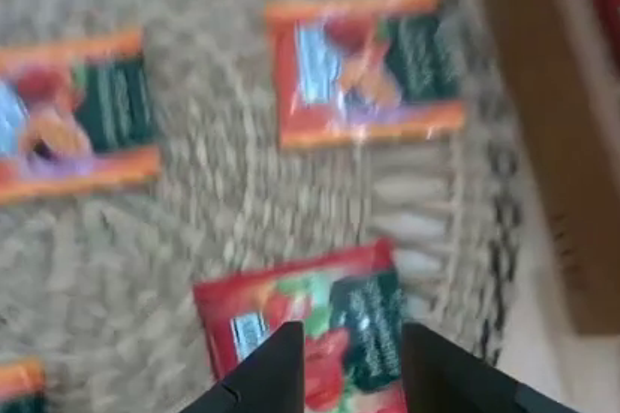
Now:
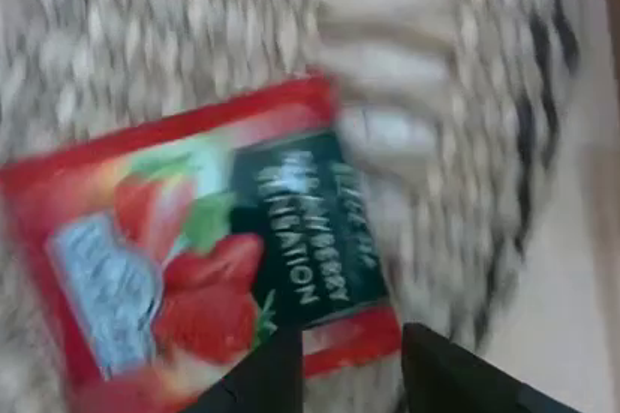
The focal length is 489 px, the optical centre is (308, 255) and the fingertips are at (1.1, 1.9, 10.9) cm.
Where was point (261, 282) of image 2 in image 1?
[347, 359]
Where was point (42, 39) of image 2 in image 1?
[216, 213]
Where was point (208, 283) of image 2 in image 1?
[316, 357]
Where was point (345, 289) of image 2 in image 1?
[397, 366]
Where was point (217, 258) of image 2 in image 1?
[323, 342]
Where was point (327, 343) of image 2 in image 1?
[385, 403]
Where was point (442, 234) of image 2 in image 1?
[451, 327]
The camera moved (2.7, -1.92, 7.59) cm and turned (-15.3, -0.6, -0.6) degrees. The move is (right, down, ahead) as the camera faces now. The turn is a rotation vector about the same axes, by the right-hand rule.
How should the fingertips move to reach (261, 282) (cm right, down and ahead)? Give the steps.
In image 1: (347, 359)
Lens distortion: small
Without the rotation = (347, 359) rotated by (15.3, 0.6, 0.6) degrees = (351, 227)
Shift in x = 351 - 261 = 90 px
Pixels from centre = 351 - 308 = 43 px
Depth = (focal length × move right - pixels from centre × move ahead) / shift = (489 × 2.7 - 43 × 7.59) / 90 = (1320.3 - 326.37) / 90 = 993.93 / 90 = 11.0 cm
Right of the camera = (x - centre x) × depth / focal length = (261 - 308) × 11.0 / 489 = -1.1 cm
Down from the camera = (y - centre y) × depth / focal length = (282 - 255) × 11.0 / 489 = 0.6 cm
Offset = (right, down, depth) - fingertips = (-1.1, 0.6, 11.0) - (1.1, 1.9, 10.9) = (-2.2, -1.3, 0.1) cm
Between the fingers? maybe
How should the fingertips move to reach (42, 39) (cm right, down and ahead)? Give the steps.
In image 1: (216, 213)
Lens distortion: small
Without the rotation = (216, 213) rotated by (15.3, 0.6, 0.6) degrees = (217, 74)
Shift in x = 217 - 42 = 175 px
Pixels from centre = 217 - 308 = -91 px
Depth = (focal length × move right - pixels from centre × move ahead) / shift = (489 × 2.7 - (-91) × 7.59) / 175 = (1320.3 - (-690.69)) / 175 = 2010.99 / 175 = 11.5 cm
Right of the camera = (x - centre x) × depth / focal length = (42 - 308) × 11.5 / 489 = -6.3 cm
Down from the camera = (y - centre y) × depth / focal length = (39 - 255) × 11.5 / 489 = -5.1 cm
Offset = (right, down, depth) - fingertips = (-6.3, -5.1, 11.5) - (1.1, 1.9, 10.9) = (-7.4, -7.0, 0.6) cm
Between the fingers? no
